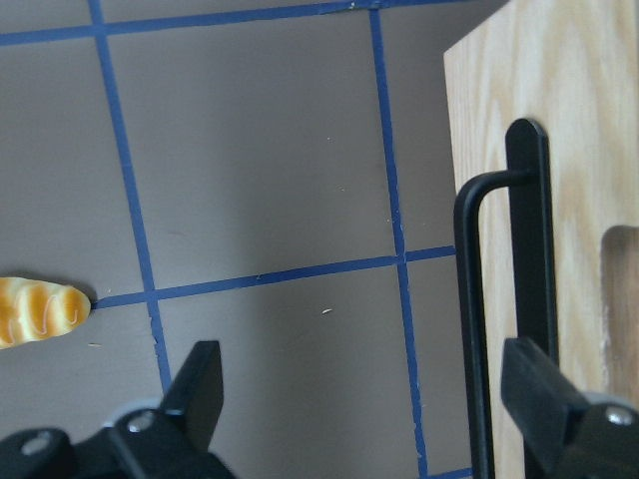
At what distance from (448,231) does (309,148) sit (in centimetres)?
16.1

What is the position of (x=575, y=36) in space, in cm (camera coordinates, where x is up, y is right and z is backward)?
(8.4, 10.4, -19.5)

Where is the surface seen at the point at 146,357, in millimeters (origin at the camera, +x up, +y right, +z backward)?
(-115, -173, -446)

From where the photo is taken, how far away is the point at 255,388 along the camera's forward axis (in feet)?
1.521

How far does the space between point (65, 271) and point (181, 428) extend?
1.249 ft

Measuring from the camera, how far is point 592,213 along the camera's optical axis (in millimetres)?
194

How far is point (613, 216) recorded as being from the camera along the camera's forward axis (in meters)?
0.186

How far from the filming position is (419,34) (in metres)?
0.440

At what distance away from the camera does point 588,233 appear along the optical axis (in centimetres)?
19.8

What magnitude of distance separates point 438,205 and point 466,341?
0.278 meters

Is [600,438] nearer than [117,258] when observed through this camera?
Yes

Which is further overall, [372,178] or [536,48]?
[372,178]

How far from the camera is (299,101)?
0.434 m

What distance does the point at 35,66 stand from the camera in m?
0.403

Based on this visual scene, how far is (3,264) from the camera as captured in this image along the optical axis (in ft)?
1.376

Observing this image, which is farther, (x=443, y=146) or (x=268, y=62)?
(x=443, y=146)

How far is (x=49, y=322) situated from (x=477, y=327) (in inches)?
14.50

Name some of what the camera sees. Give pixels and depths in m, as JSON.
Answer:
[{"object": "handle", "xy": [479, 300], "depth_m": 0.194}]
